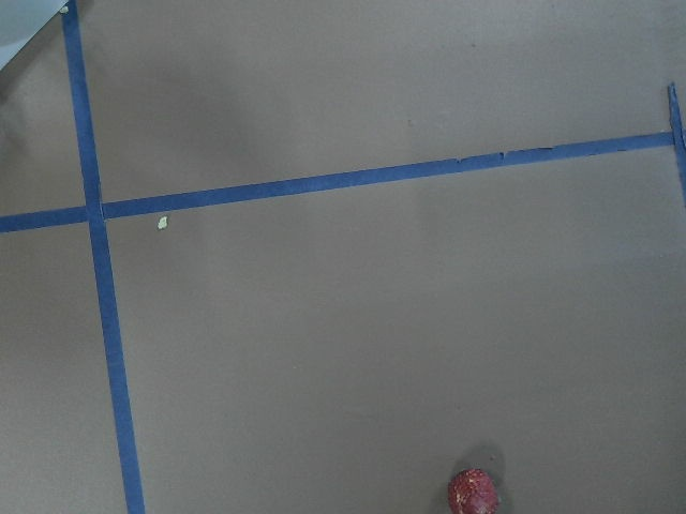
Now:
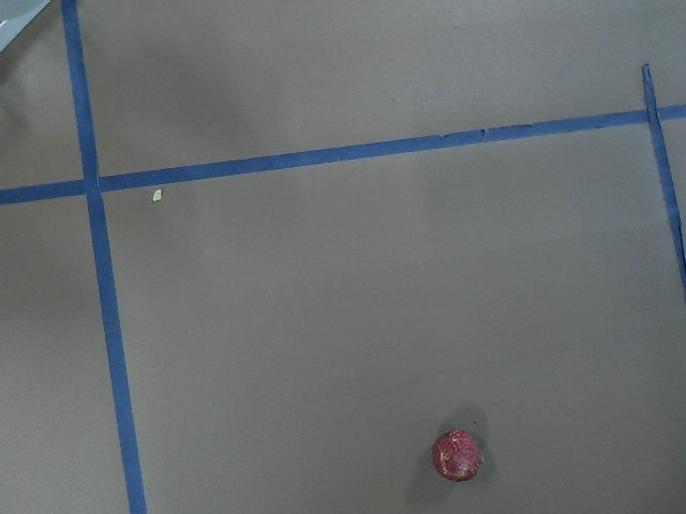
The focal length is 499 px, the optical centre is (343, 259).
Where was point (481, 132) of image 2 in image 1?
[500, 155]
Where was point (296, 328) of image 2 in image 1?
[306, 361]
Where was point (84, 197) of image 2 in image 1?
[86, 224]
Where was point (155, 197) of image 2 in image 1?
[161, 224]
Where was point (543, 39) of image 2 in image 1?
[566, 57]
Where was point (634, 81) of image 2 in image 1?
[659, 102]
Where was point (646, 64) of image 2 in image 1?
[672, 84]
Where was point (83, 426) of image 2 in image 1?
[84, 464]
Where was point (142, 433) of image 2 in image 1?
[146, 471]
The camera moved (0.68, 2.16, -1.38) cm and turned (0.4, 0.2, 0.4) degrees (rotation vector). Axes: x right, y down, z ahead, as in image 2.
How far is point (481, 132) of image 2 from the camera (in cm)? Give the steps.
In image 1: (500, 155)
Lens distortion: small
Without the rotation = (500, 155) rotated by (-0.4, -0.2, -0.4) degrees = (497, 158)
Parallax in y = 158 - 132 = 26 px
Pixels from centre = 158 - 259 = -101 px
Depth = (focal length · move down - pixels from centre · move ahead) / parallax = (499 · 2.16 - (-101) · (-1.38)) / 26 = (1077.84 - 139.38) / 26 = 938.46 / 26 = 36.1 cm
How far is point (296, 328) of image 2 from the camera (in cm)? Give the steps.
In image 1: (306, 361)
Lens distortion: small
Without the rotation = (306, 361) rotated by (-0.4, -0.2, -0.4) degrees = (305, 365)
Parallax in y = 365 - 328 = 37 px
Pixels from centre = 365 - 259 = 106 px
Depth = (focal length · move down - pixels from centre · move ahead) / parallax = (499 · 2.16 - 106 · (-1.38)) / 37 = (1077.84 - (-146.28)) / 37 = 1224.12 / 37 = 33.1 cm
